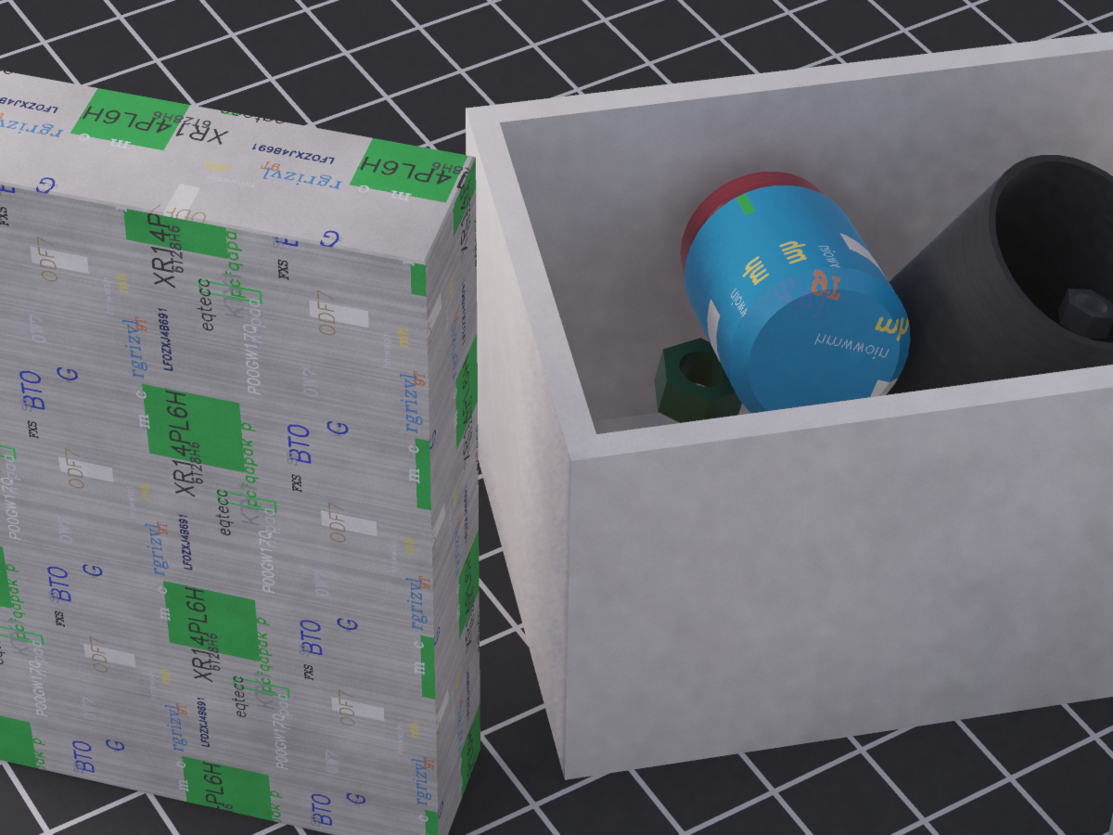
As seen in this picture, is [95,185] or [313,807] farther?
[313,807]

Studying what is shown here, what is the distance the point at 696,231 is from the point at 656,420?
128 mm

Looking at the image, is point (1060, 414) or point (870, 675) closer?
point (1060, 414)

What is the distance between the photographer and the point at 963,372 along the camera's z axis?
3.938ft

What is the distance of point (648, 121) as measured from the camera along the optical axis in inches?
48.92

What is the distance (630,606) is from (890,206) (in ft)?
0.795

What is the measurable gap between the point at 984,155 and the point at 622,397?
18.4cm

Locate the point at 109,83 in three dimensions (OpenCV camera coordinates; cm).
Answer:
(-21.4, -16.0, 151.9)

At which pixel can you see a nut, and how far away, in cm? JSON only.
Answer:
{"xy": [1086, 314], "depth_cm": 121.9}

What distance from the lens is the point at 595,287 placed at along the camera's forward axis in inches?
51.05

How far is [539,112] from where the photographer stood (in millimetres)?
1232

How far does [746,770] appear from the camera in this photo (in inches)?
47.79

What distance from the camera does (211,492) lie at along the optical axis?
107.7 centimetres

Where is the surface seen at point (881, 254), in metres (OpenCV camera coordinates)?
(0.135, -0.068, 1.317)

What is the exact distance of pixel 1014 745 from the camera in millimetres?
1224

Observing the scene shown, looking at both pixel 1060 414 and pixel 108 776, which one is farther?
pixel 108 776

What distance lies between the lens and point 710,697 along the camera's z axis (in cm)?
119.4

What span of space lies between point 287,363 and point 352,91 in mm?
511
